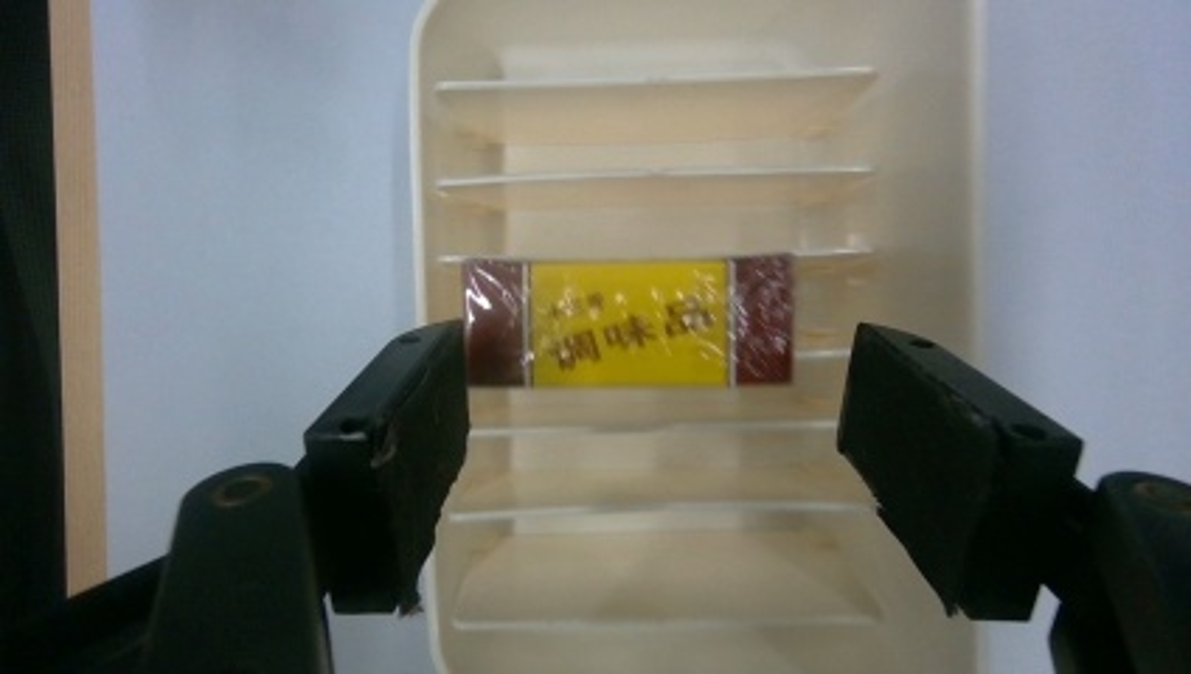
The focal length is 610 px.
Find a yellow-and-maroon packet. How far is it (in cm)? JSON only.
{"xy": [633, 321], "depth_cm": 10.9}
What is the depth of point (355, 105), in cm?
23.4
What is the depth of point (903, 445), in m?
0.09
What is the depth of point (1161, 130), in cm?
22.9
